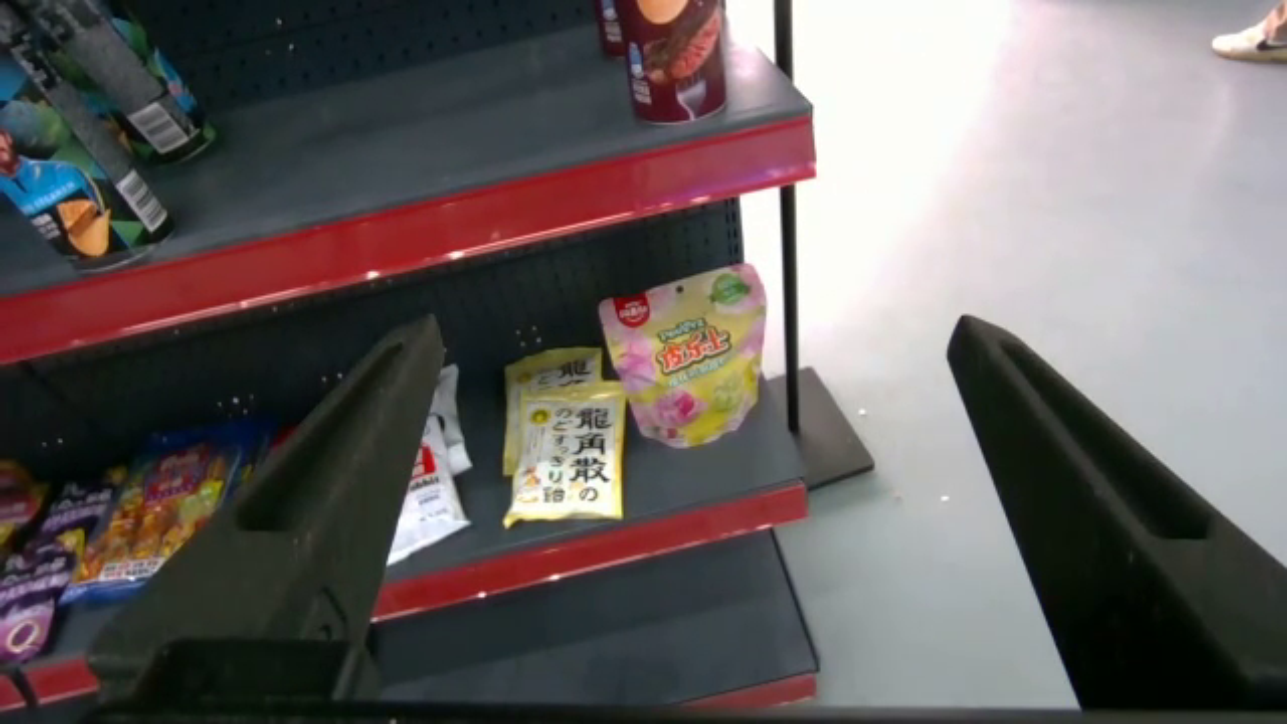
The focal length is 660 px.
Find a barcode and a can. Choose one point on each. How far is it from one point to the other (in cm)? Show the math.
Barcode: at (149, 212), depth: about 42.4 cm
Can: at (672, 29), depth: about 39.6 cm
Offset across the image: about 35.2 cm
Depth offset = 42.4 - 39.6 = 2.8 cm
Total distance = sqrt(offset across the image^2 + depth offset^2) = sqrt(35.2^2 + 2.8^2) = 35.3 cm
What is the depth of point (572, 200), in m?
0.42
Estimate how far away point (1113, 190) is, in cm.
186.1
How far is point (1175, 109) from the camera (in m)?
2.07
